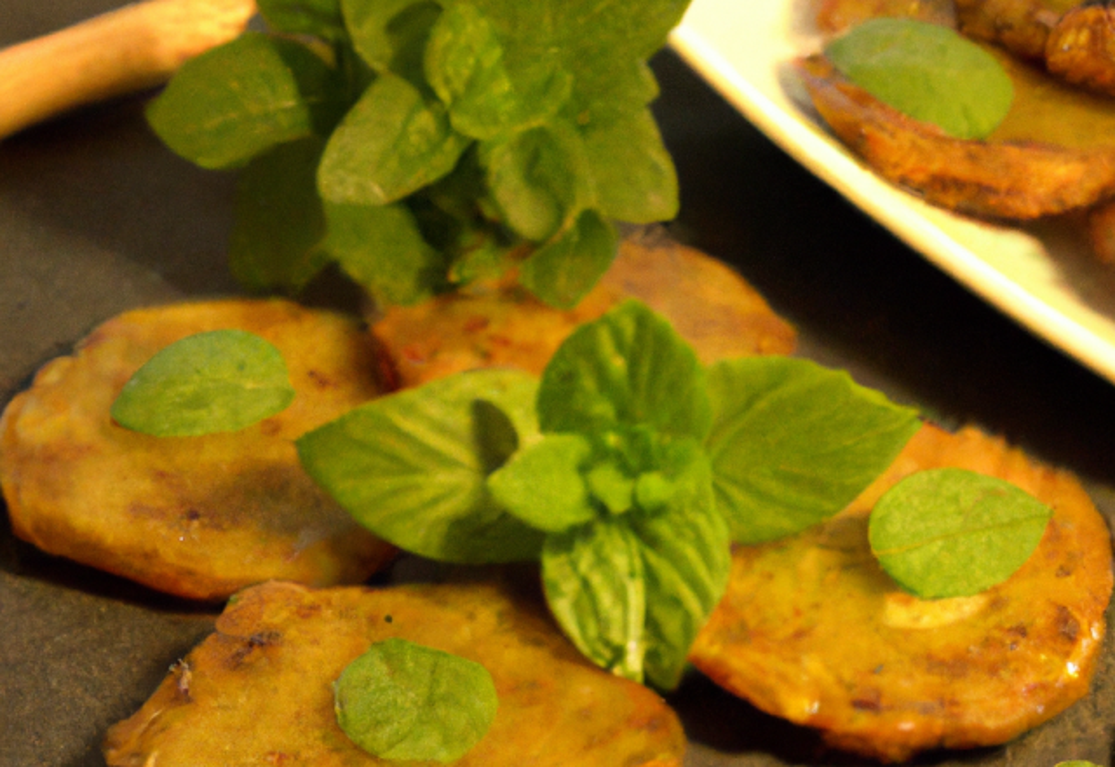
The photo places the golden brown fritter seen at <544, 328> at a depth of 9 inches.
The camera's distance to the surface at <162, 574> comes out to 8 inches.
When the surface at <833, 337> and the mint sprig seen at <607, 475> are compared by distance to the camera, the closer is the mint sprig seen at <607, 475>.
